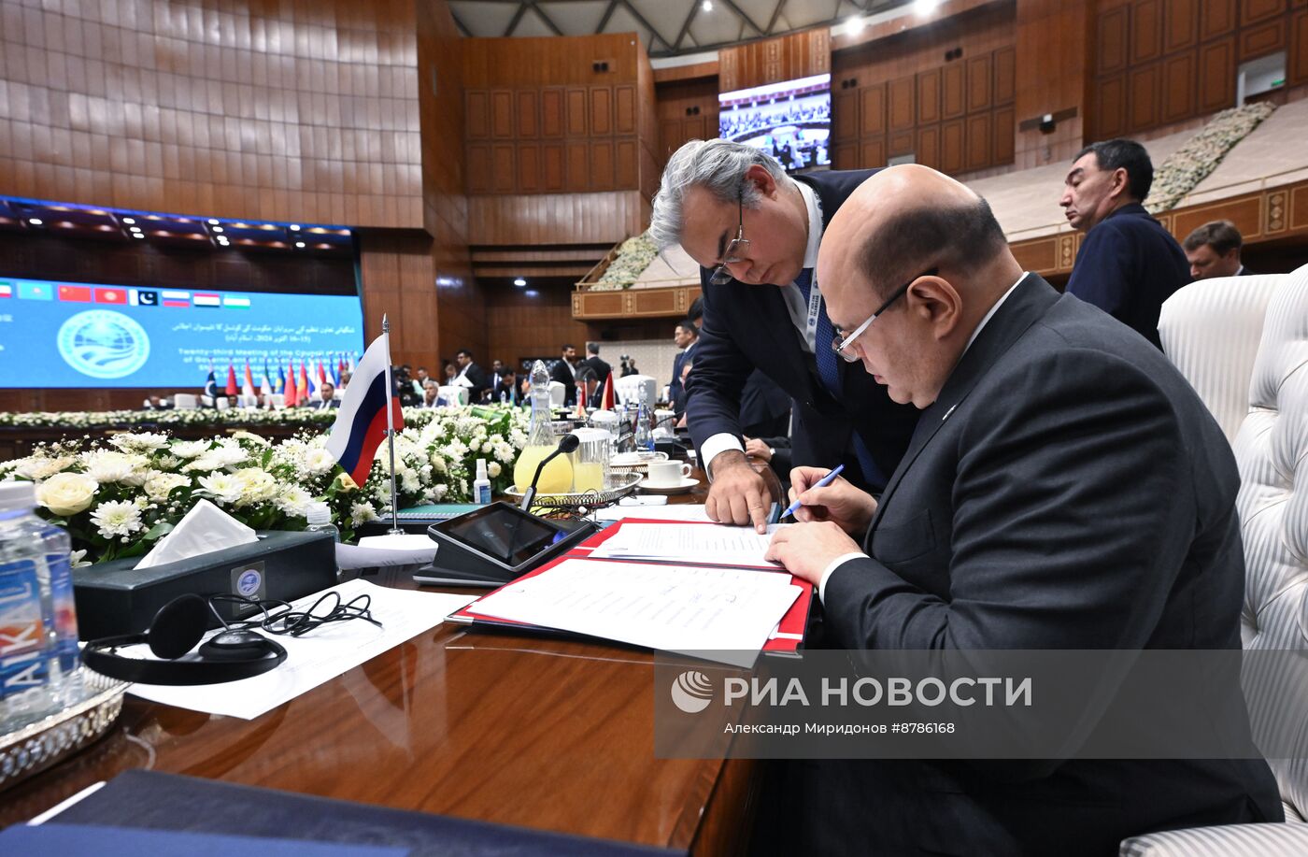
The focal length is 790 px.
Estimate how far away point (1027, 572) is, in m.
0.531
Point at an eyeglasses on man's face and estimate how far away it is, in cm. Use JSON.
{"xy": [859, 331], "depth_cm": 68.6}
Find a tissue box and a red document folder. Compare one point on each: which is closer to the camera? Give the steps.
Tissue box: at (202, 575), depth ≈ 65.1 cm
Red document folder: at (774, 644), depth ≈ 56.5 cm
Compare the depths: 56.5 < 65.1
Closer: red document folder
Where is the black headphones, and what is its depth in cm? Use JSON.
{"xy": [178, 643], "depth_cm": 55.7}
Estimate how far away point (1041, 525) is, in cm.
53.6
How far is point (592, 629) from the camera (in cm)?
60.6
